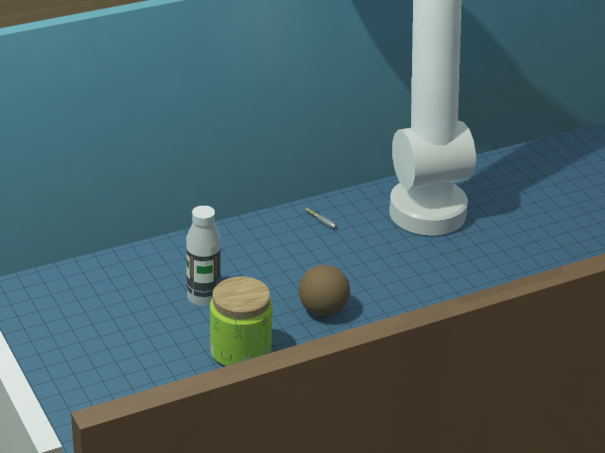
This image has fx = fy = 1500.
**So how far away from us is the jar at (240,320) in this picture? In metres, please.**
It's roughly 1.91 m from the lens.

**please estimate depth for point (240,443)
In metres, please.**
Depth: 1.18 m.

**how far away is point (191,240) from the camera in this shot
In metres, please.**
I'd estimate 2.01 m.

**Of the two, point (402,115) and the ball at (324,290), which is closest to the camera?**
Closer: the ball at (324,290)

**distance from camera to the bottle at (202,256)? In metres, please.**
Roughly 2.01 m.

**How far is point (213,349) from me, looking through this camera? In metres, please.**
Depth: 1.96 m.

